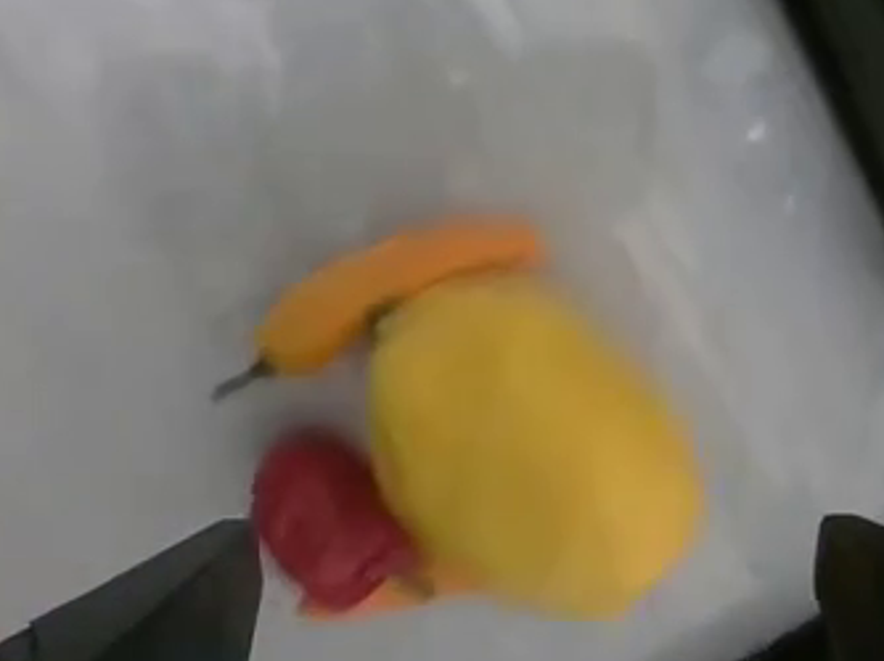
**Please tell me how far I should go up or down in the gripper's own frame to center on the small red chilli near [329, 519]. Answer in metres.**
Down 0.026 metres.

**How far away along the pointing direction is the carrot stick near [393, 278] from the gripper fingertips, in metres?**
0.057 metres.

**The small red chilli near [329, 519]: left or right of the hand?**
Left.

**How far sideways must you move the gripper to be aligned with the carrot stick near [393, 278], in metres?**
Left 0.021 metres.

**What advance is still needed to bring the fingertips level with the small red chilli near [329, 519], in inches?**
2.3 inches.

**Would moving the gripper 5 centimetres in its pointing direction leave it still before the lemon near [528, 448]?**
No.

